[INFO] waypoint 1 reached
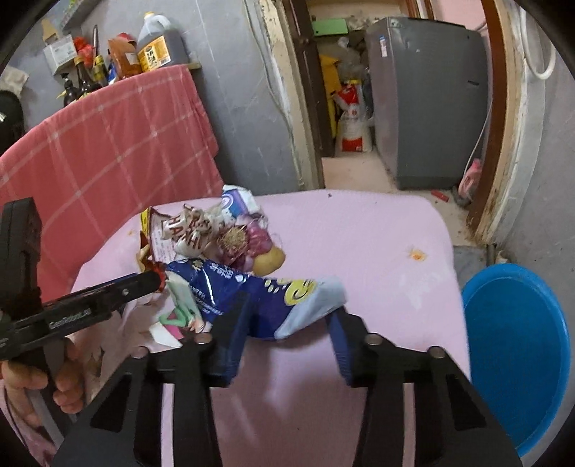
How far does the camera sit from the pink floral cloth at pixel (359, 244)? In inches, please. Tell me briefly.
The depth is 6.5 in.
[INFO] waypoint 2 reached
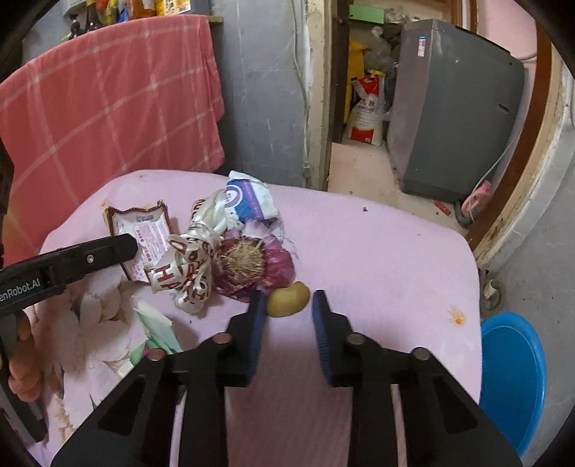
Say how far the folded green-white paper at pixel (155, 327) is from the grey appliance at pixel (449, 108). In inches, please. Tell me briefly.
It's about 40.0 in.
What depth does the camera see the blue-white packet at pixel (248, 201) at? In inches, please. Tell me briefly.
Estimated at 5.4 in.
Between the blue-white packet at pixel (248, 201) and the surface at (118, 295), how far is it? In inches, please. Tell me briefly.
approx 4.7 in
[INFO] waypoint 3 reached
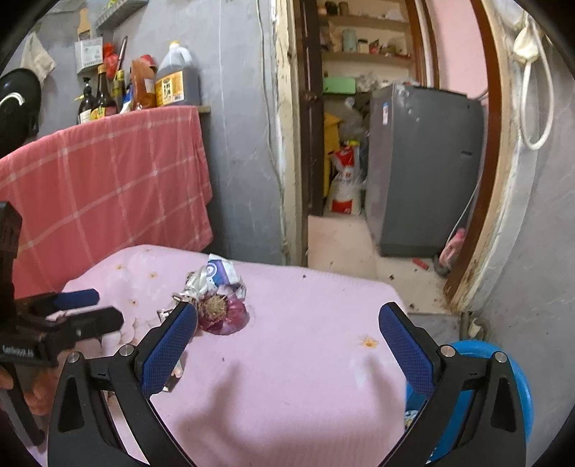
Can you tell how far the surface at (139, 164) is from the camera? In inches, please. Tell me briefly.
Roughly 14.1 in from the viewpoint.
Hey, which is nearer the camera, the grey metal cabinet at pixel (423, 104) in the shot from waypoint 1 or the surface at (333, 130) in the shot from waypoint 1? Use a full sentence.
The grey metal cabinet at pixel (423, 104) in the shot from waypoint 1 is closer.
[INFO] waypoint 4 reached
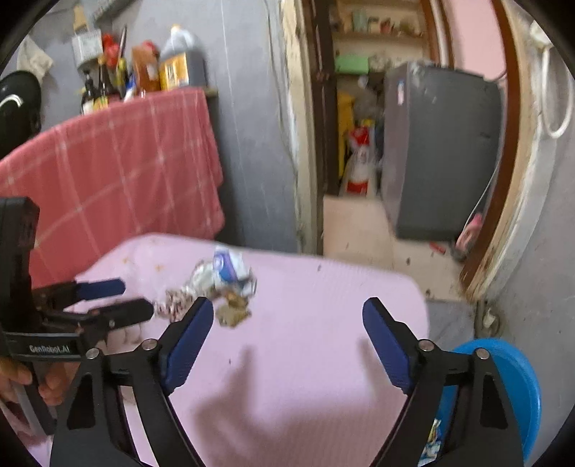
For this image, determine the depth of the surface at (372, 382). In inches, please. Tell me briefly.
Close to 4.8 in.
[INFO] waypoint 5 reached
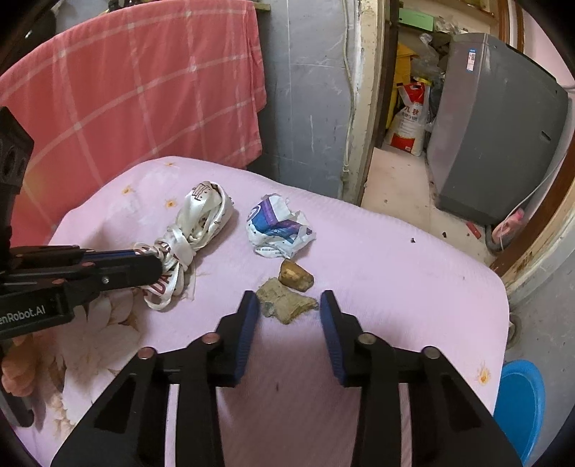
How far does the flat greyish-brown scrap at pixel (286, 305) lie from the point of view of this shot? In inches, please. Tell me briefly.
Approximately 4.5 in.
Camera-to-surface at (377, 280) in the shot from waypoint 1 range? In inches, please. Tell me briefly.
Depth: 5.4 in.
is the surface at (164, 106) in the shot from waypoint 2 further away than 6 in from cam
Yes
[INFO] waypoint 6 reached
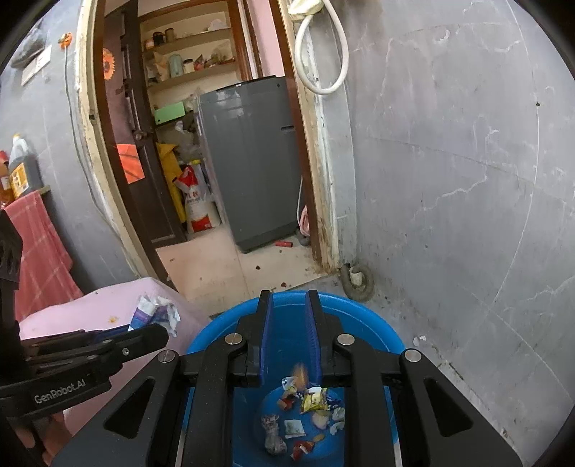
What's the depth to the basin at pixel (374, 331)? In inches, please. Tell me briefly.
It's roughly 9.9 in from the lens.
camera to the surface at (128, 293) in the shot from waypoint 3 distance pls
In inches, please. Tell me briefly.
It's roughly 8.8 in from the lens.
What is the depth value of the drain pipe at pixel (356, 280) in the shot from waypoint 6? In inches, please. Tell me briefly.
Estimated at 33.1 in.
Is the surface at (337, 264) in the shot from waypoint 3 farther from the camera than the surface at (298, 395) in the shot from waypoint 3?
Yes
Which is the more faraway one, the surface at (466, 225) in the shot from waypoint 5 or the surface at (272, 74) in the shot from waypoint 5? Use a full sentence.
The surface at (466, 225) in the shot from waypoint 5 is further.
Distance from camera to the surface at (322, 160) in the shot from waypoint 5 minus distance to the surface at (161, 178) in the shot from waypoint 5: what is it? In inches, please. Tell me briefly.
About 15.3 in further away.
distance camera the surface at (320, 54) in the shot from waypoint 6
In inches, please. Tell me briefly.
Close to 20.4 in.
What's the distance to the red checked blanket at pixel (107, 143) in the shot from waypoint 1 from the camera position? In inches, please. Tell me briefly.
Its depth is about 10.2 in.
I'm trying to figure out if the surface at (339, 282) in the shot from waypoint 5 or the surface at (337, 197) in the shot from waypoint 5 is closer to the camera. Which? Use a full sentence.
I'd say the surface at (339, 282) in the shot from waypoint 5.
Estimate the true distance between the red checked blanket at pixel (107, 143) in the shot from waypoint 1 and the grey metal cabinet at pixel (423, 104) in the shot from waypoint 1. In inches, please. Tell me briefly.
approx 41.1 in
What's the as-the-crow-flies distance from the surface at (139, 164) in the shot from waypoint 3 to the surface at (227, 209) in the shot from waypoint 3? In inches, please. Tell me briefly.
Straight line: 14.8 in.
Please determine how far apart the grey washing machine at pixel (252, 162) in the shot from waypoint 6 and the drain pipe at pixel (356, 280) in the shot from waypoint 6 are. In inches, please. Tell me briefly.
My estimate is 27.7 in.
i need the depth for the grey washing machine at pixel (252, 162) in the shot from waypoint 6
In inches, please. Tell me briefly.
It's roughly 39.0 in from the lens.
